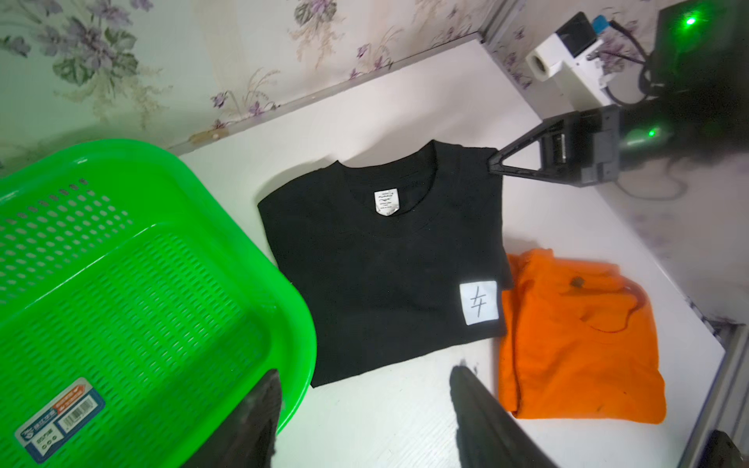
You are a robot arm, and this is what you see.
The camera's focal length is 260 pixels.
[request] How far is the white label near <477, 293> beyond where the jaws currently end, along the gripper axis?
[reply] 0.22 m
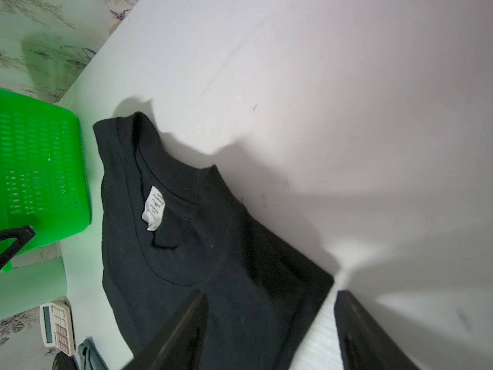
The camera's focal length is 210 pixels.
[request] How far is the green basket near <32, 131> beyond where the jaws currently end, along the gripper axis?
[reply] 0.23 m
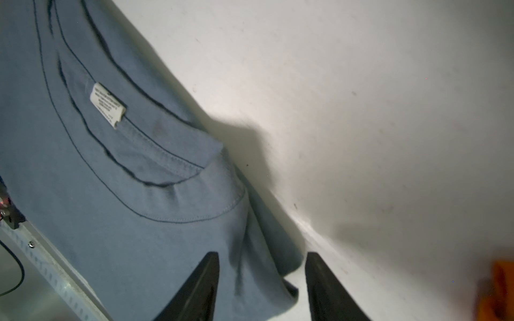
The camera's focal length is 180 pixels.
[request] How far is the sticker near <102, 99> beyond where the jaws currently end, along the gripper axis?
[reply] 0.06 m
